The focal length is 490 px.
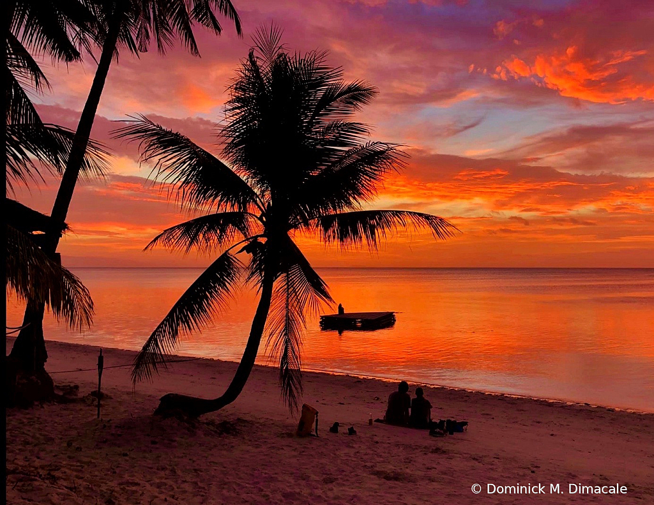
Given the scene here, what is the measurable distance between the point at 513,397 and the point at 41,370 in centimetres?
1537

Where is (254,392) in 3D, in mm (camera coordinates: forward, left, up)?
(16281, 2414, -4678)

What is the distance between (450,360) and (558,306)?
47.4 metres

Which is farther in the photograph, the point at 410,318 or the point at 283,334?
the point at 410,318

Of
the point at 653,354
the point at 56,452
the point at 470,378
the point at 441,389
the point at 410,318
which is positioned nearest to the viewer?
the point at 56,452

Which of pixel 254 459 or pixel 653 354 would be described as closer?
pixel 254 459

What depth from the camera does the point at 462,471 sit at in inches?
332

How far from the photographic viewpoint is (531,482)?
810 cm

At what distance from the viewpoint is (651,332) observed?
41000mm

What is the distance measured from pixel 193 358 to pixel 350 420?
49.5 feet

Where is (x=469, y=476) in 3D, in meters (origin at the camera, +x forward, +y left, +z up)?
(8.19, -2.38, -3.75)

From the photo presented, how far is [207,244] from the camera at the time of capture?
9.53m

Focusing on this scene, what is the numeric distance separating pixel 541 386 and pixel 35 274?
72.9 feet

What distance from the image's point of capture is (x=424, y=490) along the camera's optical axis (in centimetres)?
746

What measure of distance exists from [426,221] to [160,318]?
46994mm

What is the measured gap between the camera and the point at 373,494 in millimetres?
7191

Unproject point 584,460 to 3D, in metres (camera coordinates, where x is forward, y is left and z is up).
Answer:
(10.12, -5.32, -4.31)

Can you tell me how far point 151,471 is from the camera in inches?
292

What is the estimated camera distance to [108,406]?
1119 cm

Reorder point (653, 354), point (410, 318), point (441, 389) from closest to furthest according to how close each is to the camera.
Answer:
point (441, 389) < point (653, 354) < point (410, 318)

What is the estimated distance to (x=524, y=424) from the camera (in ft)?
45.4

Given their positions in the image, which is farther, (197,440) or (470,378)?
(470,378)

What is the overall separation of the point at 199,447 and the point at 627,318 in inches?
2176
